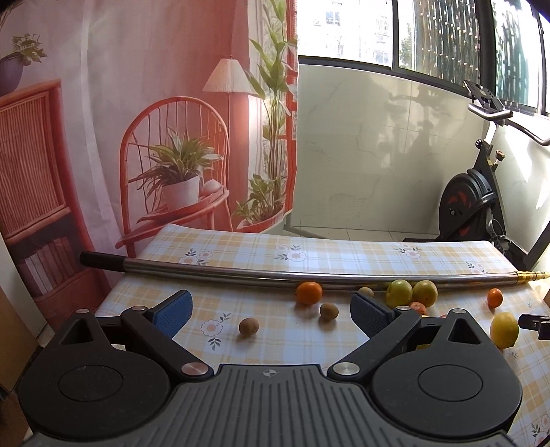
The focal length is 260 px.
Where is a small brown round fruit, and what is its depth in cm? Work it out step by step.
Location: (249, 326)
Endpoints: (239, 331), (258, 322)
Apparent size = sqrt((258 - 239)**2 + (331 - 322)**2) = 21 px
Physical size ~ 2.8 cm
Distance = focal length * physical size / apparent size = 260 * 2.8 / 21 = 34.7 cm
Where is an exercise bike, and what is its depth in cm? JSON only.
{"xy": [470, 207], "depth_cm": 101.7}
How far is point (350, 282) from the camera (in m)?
0.403
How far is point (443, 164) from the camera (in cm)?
133.7
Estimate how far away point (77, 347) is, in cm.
5.8
